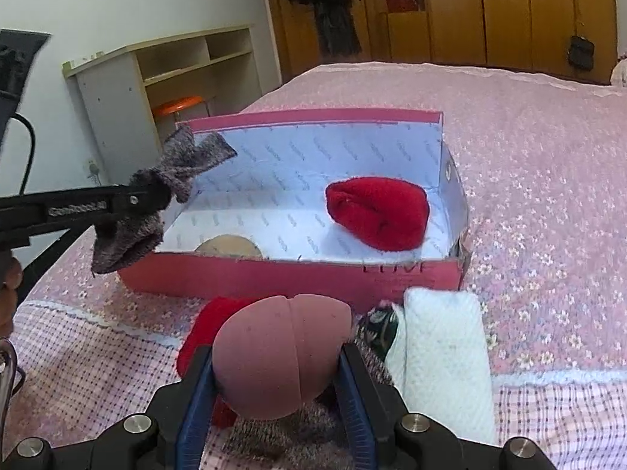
Suppose a laser rangefinder on the camera measures both. Which reflection returns later, the red rolled sock at column 378, row 214 or the dusty-pink rounded foam sponge?
Answer: the red rolled sock
If the two objects were slid sideways until they lined up along the camera's line of sight, which would block the other from view, the dusty-pink rounded foam sponge or the red rolled sock at column 378, row 214?
Answer: the dusty-pink rounded foam sponge
Counting the red rolled sock at column 378, row 214 and the dusty-pink rounded foam sponge, how many lie further left in the image than the dusty-pink rounded foam sponge: one or none?
Answer: none
If this image were projected onto a thin translucent screen, which side of the red rolled sock at column 378, row 214 would the dusty-pink rounded foam sponge seem to be on, right or left, to someone standing beside the projector?
Answer: left
